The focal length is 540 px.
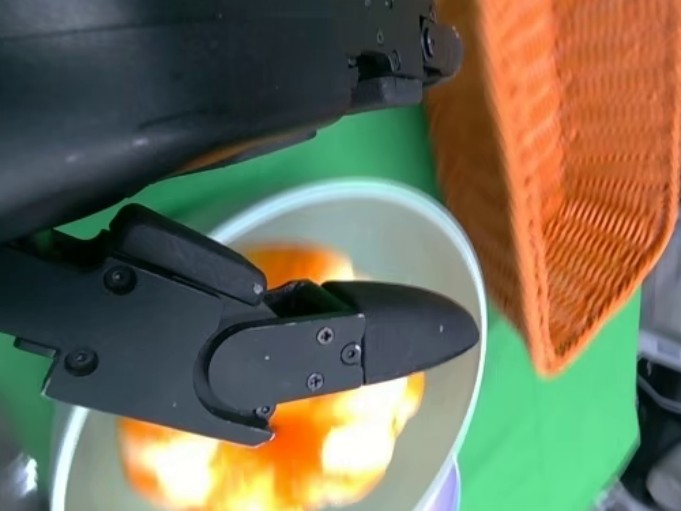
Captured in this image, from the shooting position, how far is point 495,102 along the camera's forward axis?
0.805 feet

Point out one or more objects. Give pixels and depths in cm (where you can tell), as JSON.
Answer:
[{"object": "basket", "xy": [571, 126], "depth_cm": 40.6}, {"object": "bread", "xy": [258, 461]}]

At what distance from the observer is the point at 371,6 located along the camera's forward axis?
12.0 cm

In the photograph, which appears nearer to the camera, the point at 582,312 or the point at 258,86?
the point at 258,86

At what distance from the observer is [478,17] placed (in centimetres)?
22.6

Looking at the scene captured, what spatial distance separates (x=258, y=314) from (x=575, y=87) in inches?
14.55

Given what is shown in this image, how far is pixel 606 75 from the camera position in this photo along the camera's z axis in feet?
1.235

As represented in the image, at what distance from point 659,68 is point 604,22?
5.0 centimetres

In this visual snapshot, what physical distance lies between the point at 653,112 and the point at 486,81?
7.91 inches

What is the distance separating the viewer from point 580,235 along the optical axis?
1.388 feet

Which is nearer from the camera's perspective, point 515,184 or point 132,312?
point 132,312

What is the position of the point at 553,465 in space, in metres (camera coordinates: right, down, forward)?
(0.245, 0.241, 0.597)

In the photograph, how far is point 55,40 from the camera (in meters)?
0.060

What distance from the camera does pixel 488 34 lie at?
22.8cm

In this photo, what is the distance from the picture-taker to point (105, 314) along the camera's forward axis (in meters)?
0.088

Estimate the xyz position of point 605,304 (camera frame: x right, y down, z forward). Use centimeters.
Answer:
(19.5, 3.6, 38.4)

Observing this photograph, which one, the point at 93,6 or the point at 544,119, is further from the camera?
the point at 544,119

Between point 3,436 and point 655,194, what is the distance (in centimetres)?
44.2
